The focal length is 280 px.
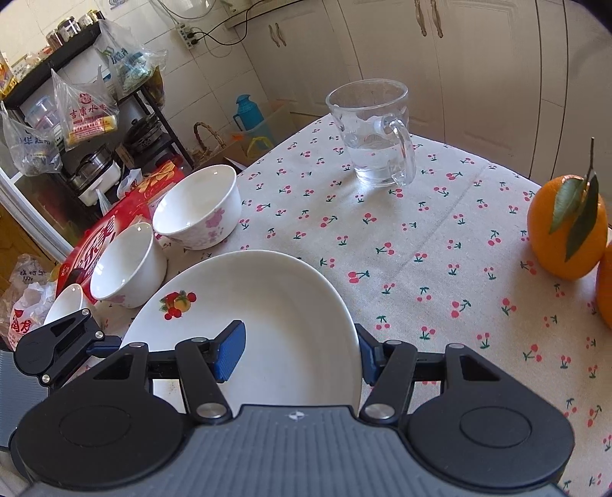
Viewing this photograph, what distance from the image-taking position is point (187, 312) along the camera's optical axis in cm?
18.4

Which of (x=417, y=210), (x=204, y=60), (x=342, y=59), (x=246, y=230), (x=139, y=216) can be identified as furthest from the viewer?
(x=204, y=60)

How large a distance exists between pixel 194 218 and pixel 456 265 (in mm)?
302

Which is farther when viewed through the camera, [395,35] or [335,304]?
[395,35]

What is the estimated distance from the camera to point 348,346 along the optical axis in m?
0.115

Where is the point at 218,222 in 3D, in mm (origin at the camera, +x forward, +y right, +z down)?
(281, -78, -40)

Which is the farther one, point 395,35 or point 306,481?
point 395,35

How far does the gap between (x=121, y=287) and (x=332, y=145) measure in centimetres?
31.2

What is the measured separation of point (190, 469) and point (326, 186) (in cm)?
30.8

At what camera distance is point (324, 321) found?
0.449ft

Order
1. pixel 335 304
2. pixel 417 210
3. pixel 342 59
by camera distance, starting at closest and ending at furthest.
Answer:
pixel 335 304 → pixel 417 210 → pixel 342 59

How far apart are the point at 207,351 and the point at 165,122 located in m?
1.338

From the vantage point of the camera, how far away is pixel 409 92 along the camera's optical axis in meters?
0.898

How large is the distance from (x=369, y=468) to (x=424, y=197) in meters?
0.264

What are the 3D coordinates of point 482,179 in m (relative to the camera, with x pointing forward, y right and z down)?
(0.242, 0.194, -0.086)

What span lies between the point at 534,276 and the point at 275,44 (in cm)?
158.2

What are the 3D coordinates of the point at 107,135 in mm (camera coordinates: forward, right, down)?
(1168, -1008, -680)

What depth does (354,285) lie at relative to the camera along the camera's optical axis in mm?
227

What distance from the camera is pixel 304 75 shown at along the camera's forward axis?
1257 millimetres

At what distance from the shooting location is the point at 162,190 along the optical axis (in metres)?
0.528

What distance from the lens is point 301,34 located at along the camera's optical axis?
3.333 feet

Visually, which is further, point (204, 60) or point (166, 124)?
point (204, 60)

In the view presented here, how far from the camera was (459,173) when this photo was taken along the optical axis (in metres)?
0.256
